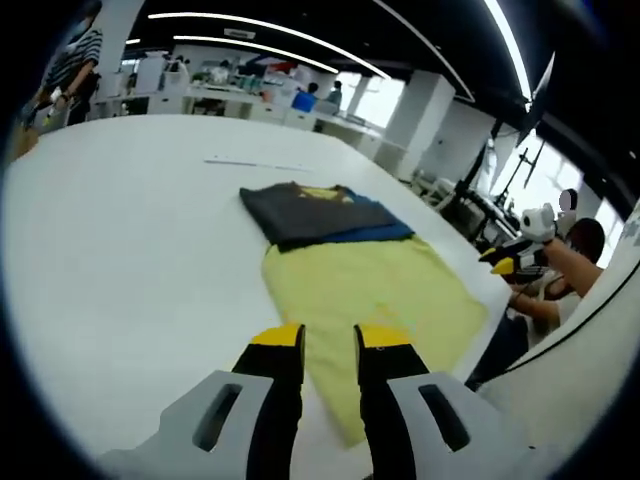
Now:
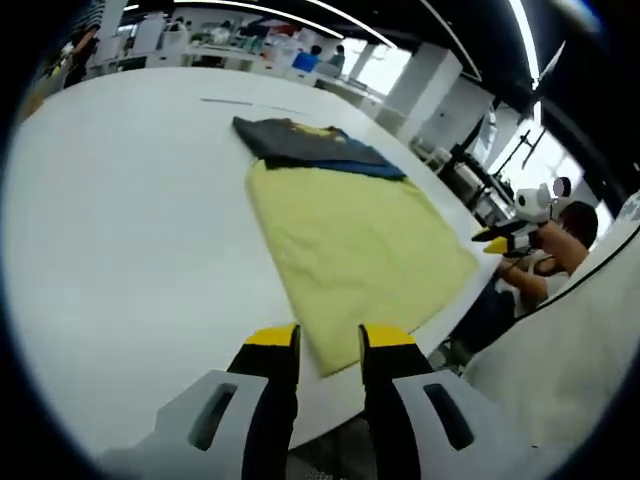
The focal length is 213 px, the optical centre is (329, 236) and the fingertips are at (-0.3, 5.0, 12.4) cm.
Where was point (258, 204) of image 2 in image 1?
[277, 297]
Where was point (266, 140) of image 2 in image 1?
[276, 218]
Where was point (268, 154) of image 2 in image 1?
[281, 239]
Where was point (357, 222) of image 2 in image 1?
[370, 299]
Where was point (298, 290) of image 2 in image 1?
[317, 372]
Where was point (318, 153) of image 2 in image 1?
[329, 225]
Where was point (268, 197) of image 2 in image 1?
[285, 287]
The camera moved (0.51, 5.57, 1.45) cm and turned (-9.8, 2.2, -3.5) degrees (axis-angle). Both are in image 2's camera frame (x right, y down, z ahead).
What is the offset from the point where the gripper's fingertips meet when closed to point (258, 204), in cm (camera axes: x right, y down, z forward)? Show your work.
Match in image 1: (277, 297)
Lens distortion: too large to triangulate
Estimated depth: about 21.2 cm
Right of the camera: about -7.4 cm
Down from the camera: about -3.4 cm
From the fingertips = (right, down, depth) - fingertips = (-7.4, -3.4, 21.2) - (-0.3, 5.0, 12.4) = (-7.1, -8.4, 8.8) cm
Would the fingertips close on that exact spot? no
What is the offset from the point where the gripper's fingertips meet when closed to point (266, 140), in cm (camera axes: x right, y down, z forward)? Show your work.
Match in image 1: (276, 218)
Lens distortion: too large to triangulate
Estimated depth: about 28.1 cm
Right of the camera: about -9.2 cm
Down from the camera: about -14.1 cm
From the fingertips = (right, down, depth) - fingertips = (-9.2, -14.1, 28.1) - (-0.3, 5.0, 12.4) = (-8.9, -19.1, 15.7) cm
Would the fingertips close on that exact spot? no
